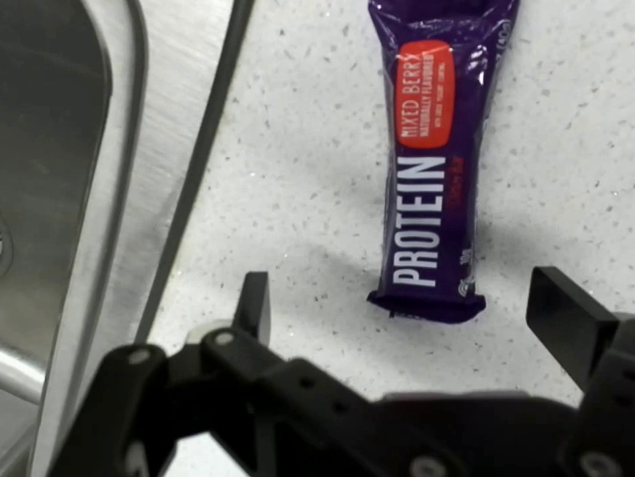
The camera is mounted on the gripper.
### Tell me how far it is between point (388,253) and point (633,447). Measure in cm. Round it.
14 cm

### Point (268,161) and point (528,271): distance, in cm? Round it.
13 cm

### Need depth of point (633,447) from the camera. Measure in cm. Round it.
7 cm

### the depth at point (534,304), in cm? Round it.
16 cm

